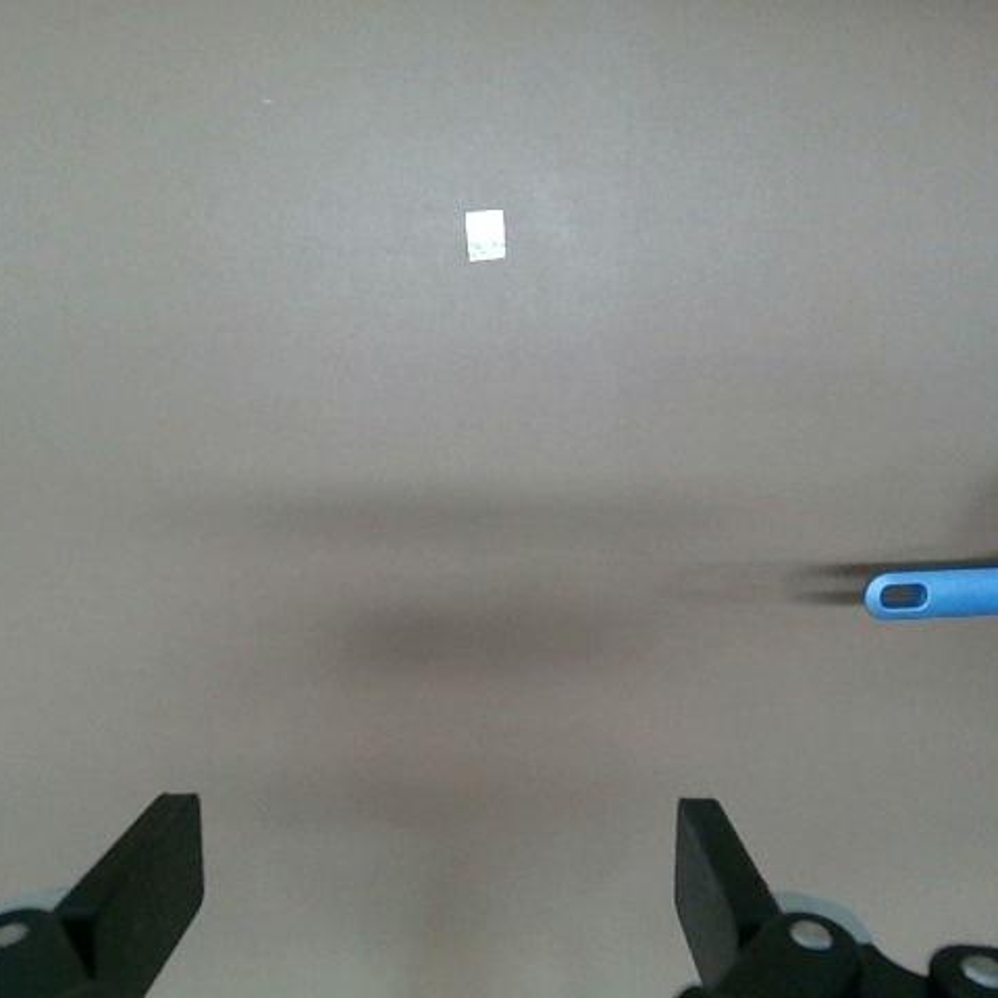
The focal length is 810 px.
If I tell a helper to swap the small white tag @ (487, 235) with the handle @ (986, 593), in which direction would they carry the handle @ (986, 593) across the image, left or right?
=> left
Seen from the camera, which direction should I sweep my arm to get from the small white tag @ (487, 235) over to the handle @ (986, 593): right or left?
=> right
